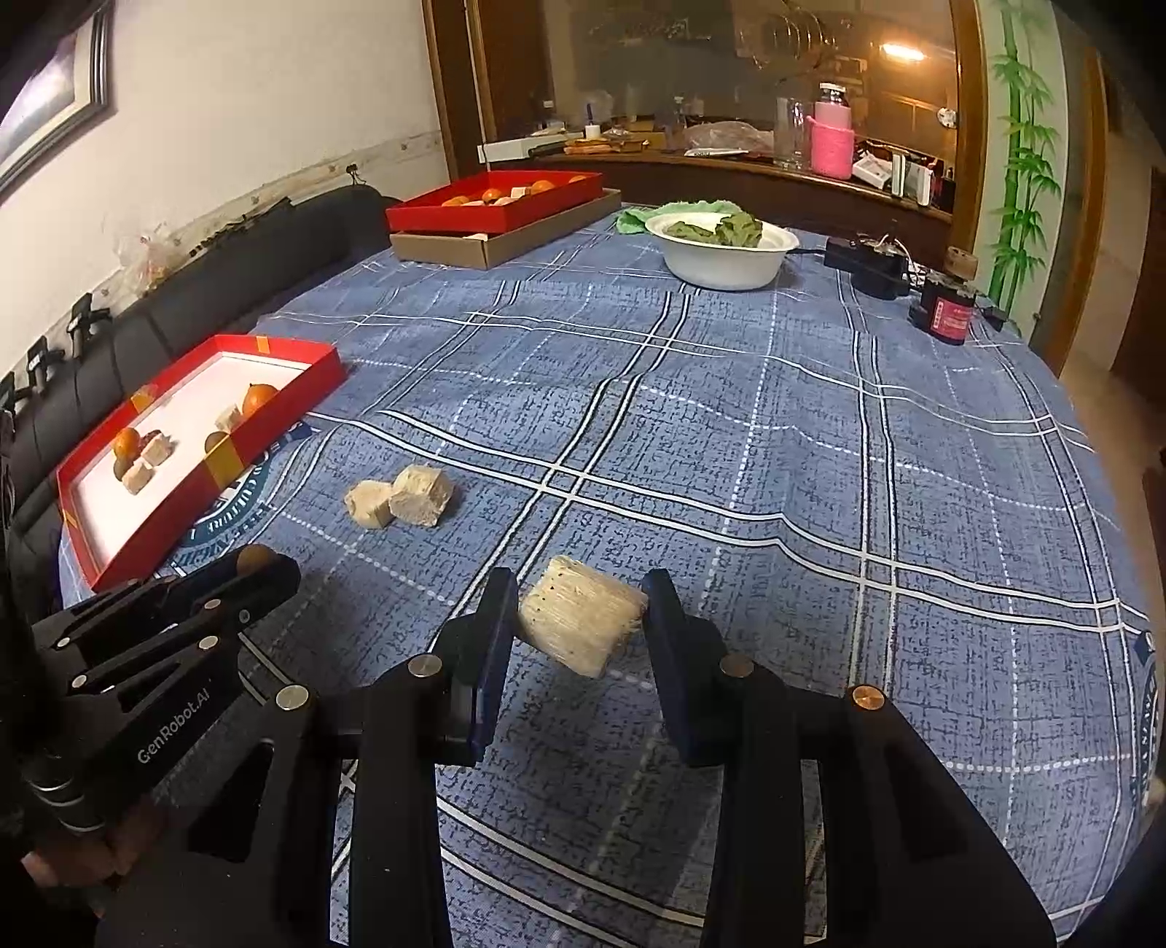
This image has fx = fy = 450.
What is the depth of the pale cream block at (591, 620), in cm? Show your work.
True span ≈ 2.7 cm
Edges: (532, 585), (627, 642)
Span in pixels = √((627 - 532)² + (642 - 585)²) = 111 px
Distance = focal length · true span / span in pixels = 450 · 2.7 / 111 = 10.9 cm
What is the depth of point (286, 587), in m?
0.151
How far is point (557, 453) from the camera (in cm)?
23.2
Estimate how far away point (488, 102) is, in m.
0.955
